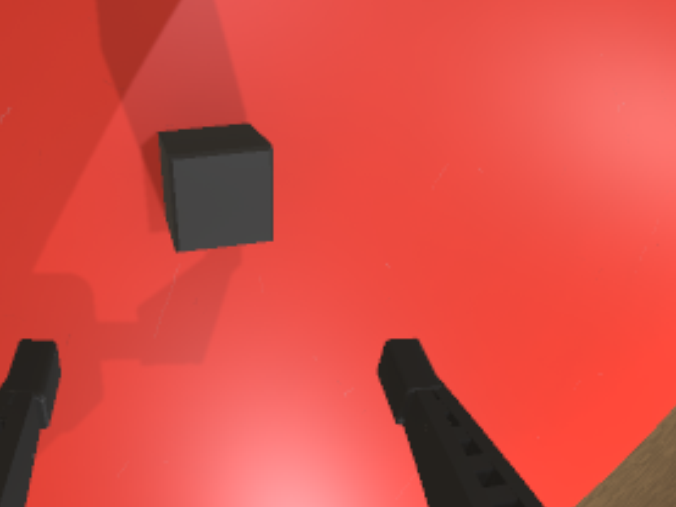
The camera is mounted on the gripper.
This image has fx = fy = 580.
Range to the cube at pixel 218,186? Roughly 162 mm from the viewpoint.
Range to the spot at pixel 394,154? Roughly 214 mm from the viewpoint.
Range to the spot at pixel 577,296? Roughly 292 mm from the viewpoint.
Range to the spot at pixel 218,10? Roughly 168 mm from the viewpoint.
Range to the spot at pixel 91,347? Roughly 202 mm from the viewpoint.
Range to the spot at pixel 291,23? Roughly 179 mm from the viewpoint.
